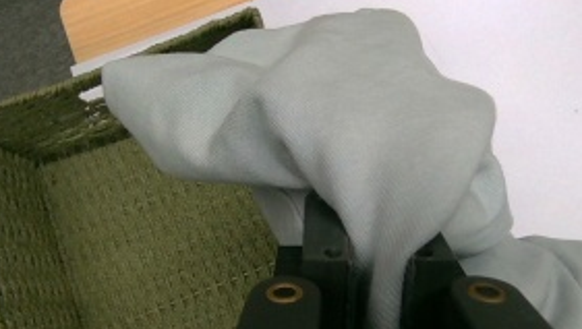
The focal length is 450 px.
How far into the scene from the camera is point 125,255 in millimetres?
433

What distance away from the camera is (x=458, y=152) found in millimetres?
90

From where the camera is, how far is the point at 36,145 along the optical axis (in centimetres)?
43.2

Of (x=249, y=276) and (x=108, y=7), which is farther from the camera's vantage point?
(x=108, y=7)

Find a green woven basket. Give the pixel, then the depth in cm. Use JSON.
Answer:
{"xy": [119, 249], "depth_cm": 43.5}

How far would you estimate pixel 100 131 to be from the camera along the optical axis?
441 mm

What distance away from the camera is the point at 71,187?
45.1cm

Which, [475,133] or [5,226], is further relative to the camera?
[5,226]

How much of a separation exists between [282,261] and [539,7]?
50.1cm

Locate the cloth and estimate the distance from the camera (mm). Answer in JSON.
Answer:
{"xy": [369, 143], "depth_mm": 94}

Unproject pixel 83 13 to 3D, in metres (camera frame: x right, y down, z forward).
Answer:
(-0.229, -0.166, 0.520)

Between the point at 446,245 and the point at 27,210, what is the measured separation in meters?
0.42

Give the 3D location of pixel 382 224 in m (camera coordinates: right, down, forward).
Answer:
(0.018, 0.012, 0.089)

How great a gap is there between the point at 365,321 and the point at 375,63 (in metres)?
0.07

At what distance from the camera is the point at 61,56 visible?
3.973 ft

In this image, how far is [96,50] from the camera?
1.676 feet

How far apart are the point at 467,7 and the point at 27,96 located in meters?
0.42

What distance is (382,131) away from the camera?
9.5cm

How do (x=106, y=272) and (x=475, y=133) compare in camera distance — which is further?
(x=106, y=272)
